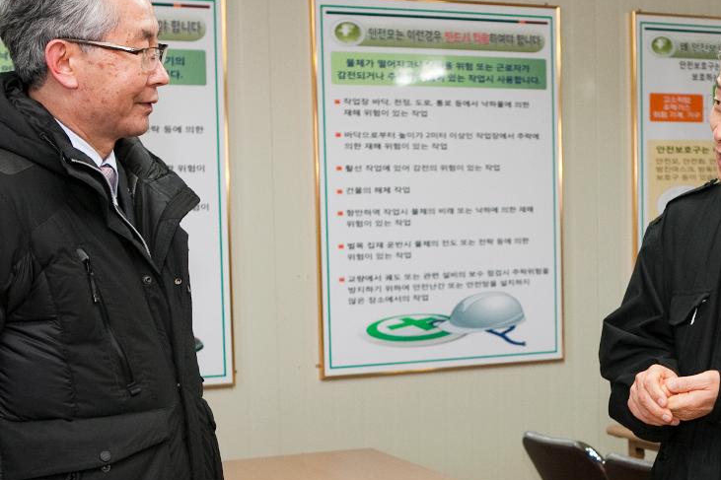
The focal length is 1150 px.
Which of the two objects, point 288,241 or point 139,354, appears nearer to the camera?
point 139,354

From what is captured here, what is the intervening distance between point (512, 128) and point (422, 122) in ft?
1.21

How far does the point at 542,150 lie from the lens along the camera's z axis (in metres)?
4.38

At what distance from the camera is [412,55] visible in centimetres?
418

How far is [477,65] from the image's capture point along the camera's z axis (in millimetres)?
4274

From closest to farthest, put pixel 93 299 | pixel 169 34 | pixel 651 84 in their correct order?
pixel 93 299
pixel 169 34
pixel 651 84

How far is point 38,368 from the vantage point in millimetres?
1576

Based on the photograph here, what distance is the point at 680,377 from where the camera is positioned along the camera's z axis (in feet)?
5.90

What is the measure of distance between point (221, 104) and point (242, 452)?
119 centimetres

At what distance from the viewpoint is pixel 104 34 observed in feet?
5.54

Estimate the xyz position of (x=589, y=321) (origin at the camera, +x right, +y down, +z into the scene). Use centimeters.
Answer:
(90, 32, 449)

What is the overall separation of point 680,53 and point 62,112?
3.42 meters

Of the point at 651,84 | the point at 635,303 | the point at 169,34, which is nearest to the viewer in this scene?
the point at 635,303

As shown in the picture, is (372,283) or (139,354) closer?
(139,354)

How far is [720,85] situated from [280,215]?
2.31 m

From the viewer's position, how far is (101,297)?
5.34 ft

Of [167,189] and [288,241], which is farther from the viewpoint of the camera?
[288,241]

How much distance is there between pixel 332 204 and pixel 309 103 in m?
0.36

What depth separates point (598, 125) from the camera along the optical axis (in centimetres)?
450

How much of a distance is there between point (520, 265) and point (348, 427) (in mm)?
899

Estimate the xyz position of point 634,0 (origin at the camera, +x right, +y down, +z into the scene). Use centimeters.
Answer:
(109, -95, 457)

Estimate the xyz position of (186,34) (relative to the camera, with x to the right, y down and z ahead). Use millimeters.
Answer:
(-576, -683, 3876)

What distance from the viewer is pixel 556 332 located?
14.4 ft
